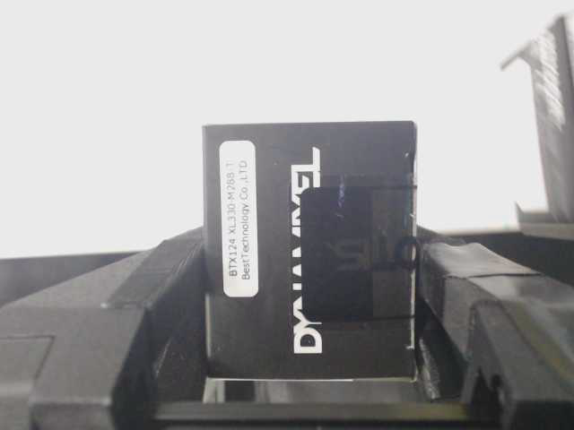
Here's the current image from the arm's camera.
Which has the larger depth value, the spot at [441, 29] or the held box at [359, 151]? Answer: That's the spot at [441, 29].
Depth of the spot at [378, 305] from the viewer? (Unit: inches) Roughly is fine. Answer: Estimated at 5 in.
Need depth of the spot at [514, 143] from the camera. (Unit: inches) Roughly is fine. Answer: Somewhere near 8 in.
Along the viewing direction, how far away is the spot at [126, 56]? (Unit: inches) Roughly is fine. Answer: Around 8 in.
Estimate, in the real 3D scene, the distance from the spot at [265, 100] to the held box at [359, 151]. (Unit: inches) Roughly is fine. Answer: Best guess: 3 in.
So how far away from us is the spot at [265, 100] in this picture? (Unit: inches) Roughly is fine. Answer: About 8 in.
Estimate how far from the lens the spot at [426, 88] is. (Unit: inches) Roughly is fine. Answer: I'd estimate 8 in.
